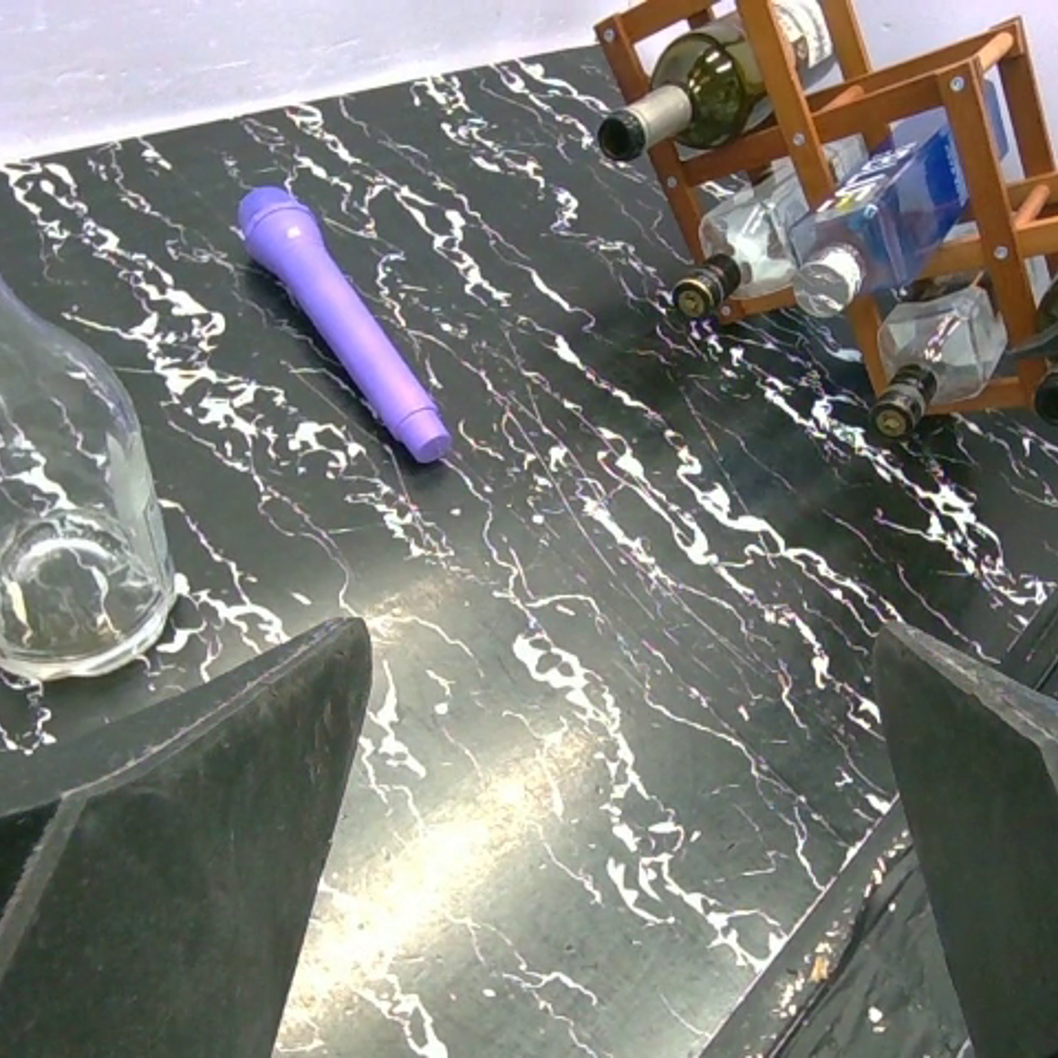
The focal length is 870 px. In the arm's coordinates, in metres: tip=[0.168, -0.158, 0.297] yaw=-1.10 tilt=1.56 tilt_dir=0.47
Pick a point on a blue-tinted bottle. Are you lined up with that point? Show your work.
Blue-tinted bottle: at (871, 236)
Going straight down, the gripper lands at: (450, 987)
Gap right in the picture ≈ 0.170 m
Gap up in the picture ≈ 0.361 m
Picture right, in the arm's axes = (cos(yaw), sin(yaw)) = (cos(-1.10), sin(-1.10)) = (0.454, -0.891)
Picture up, in the arm's axes = (-sin(yaw), cos(yaw)) = (0.891, 0.454)
Move = gap right × picture right + gap up × picture up = 0.170 × (0.454, -0.891) + 0.361 × (0.891, 0.454) = (0.399, 0.012) m
New position = tip + move = (0.168, -0.158) + (0.399, 0.012) = (0.567, -0.146) m
Distance to move = √(0.399² + 0.012²) = 0.399 m
Lined up (within 0.02 m)? 0.399 ≥ 0.02, so no
